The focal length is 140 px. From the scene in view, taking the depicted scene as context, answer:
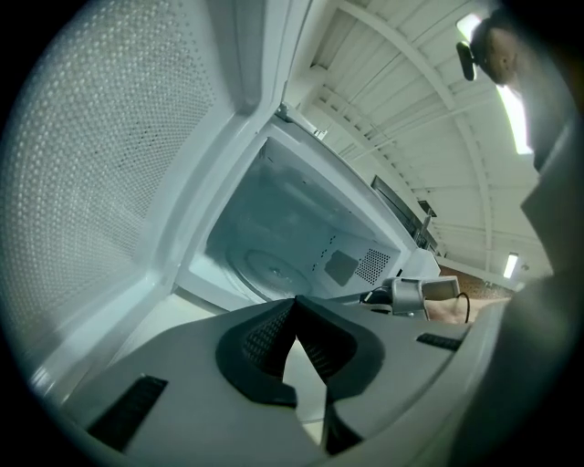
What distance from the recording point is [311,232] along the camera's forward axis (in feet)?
1.471

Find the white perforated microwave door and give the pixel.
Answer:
(109,154)

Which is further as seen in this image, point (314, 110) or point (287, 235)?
point (314, 110)

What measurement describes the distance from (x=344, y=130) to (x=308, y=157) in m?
2.587

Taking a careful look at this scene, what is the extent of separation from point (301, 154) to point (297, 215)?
0.928ft

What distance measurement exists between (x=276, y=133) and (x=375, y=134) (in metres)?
2.653

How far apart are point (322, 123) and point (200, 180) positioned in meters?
2.923

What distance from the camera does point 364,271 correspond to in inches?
10.77

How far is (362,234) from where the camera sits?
0.311m

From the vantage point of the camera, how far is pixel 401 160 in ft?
6.404

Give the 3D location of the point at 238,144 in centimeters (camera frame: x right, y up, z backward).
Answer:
(-4.5, 7.2, -9.7)

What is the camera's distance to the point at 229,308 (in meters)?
0.155

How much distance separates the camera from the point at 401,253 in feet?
0.715

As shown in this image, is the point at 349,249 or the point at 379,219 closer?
the point at 379,219

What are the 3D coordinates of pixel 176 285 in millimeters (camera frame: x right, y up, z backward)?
(-143, -66, -132)

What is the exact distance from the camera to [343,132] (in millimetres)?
2085

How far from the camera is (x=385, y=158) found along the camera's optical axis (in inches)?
85.54

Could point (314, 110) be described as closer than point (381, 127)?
No
